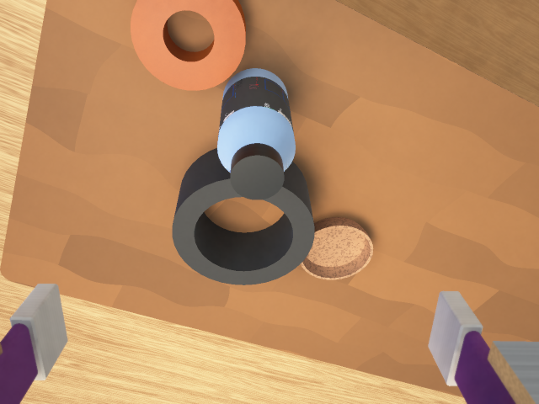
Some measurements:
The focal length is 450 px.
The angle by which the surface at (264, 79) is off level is 90 degrees.
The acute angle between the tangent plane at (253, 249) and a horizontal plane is 90 degrees.
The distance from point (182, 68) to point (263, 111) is 0.07 metres.
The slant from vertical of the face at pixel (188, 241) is 90 degrees.
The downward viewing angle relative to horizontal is 53 degrees.
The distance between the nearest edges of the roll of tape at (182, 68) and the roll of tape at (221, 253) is 0.06 metres.
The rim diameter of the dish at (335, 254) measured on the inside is 0.06 metres.
